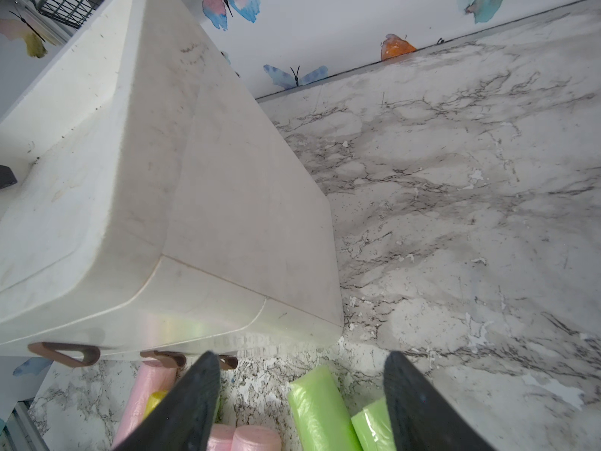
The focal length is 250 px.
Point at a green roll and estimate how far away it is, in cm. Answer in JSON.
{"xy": [323, 423], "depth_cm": 21.8}
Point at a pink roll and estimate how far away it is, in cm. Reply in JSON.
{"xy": [155, 378], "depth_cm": 34.5}
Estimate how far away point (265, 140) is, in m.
0.224
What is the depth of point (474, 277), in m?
0.243
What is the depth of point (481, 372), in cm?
21.4
